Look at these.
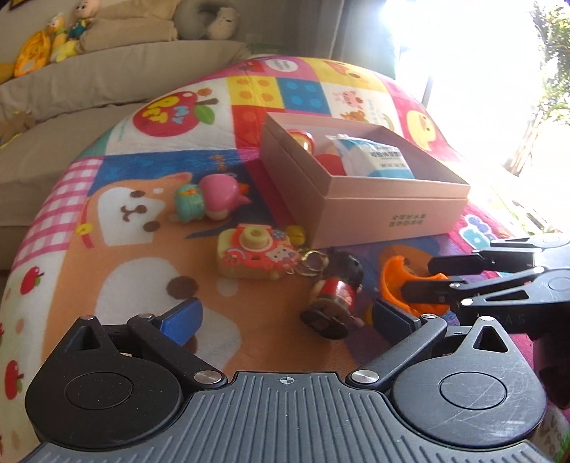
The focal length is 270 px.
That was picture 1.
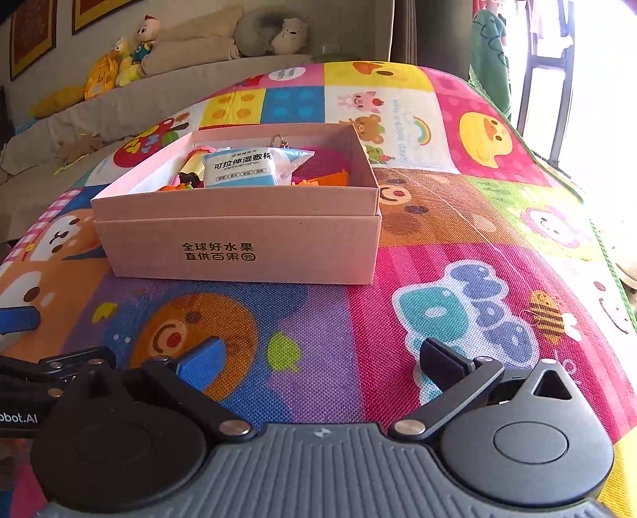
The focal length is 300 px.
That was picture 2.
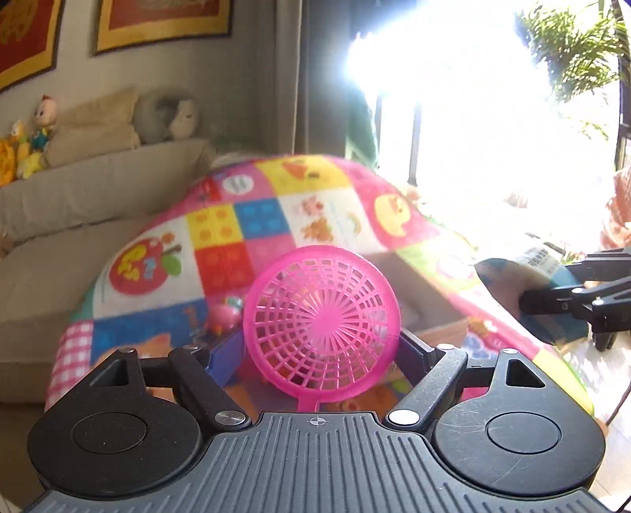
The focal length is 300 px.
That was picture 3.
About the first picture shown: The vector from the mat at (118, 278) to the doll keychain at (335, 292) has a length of 0.153m.
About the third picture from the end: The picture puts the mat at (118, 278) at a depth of 0.167m.
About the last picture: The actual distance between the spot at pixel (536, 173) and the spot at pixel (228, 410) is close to 2.070m.
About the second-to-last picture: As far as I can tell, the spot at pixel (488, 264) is 0.211m from the camera.
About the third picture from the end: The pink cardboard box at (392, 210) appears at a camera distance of 0.229m.
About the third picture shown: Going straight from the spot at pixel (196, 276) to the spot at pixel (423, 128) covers 2.784m.
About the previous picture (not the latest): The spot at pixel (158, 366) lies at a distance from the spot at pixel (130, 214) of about 0.129m.
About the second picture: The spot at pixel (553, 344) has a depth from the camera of 0.147m.
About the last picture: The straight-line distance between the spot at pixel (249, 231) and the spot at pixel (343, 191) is 0.262m.
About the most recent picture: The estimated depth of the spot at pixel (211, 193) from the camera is 0.598m.
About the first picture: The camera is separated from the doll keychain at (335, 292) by 0.154m.
